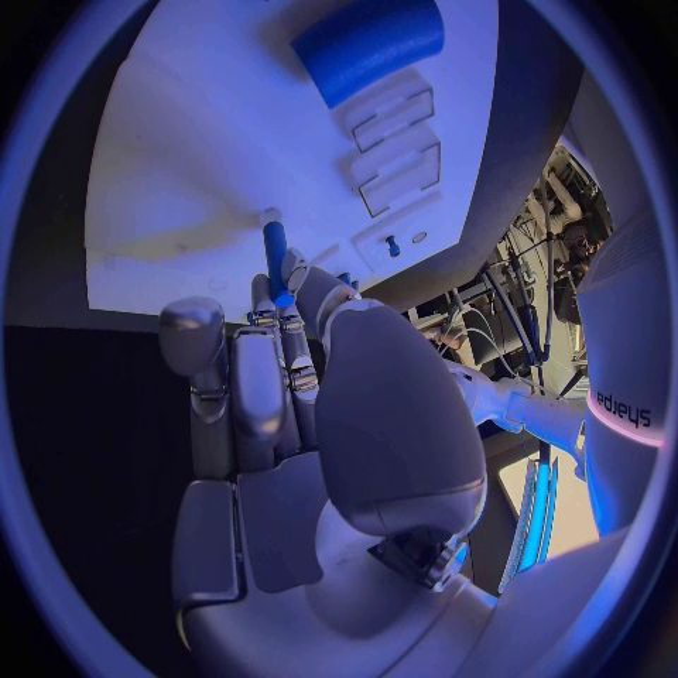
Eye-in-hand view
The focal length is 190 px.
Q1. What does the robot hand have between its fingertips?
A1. It is holding a thin blue rod with a pale tip.

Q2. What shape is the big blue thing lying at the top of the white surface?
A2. A curved, rounded rectangle

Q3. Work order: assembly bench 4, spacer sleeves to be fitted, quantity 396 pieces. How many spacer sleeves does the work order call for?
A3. The work order calls for 396 pieces.

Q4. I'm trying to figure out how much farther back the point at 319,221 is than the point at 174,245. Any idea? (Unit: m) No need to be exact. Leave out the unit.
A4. 0.05

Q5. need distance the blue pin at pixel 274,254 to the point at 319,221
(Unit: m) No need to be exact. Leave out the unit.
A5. 0.07

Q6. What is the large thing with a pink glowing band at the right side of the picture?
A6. It is part of a robot, with the word "sharpa" appearing upside down on it.

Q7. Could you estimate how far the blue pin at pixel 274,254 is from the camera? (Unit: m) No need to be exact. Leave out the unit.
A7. 0.12

